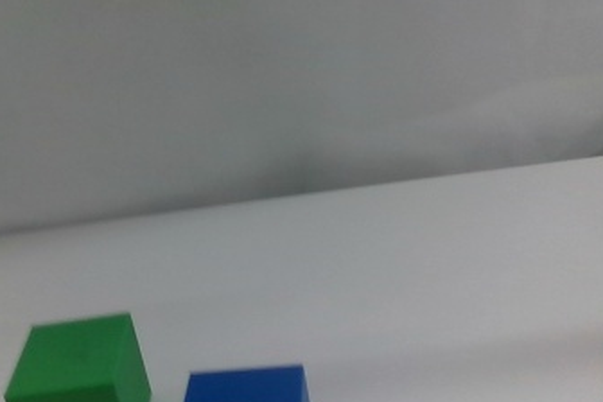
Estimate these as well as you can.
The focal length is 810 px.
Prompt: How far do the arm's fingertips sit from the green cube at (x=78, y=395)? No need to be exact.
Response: ~27 centimetres

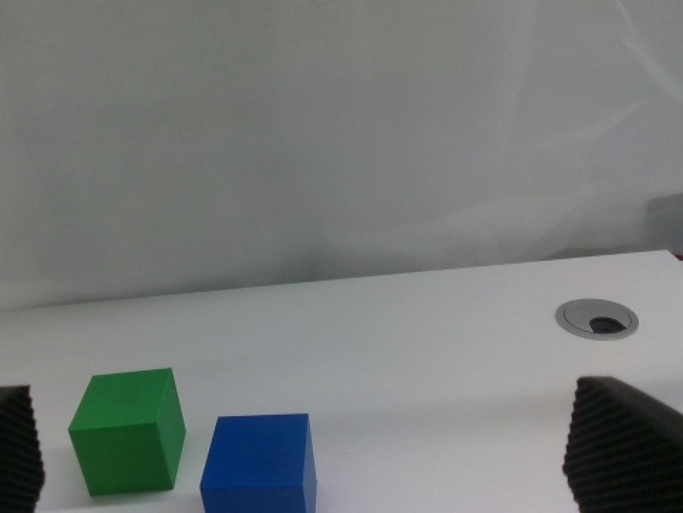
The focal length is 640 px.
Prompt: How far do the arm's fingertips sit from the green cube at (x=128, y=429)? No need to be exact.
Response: ~26 centimetres

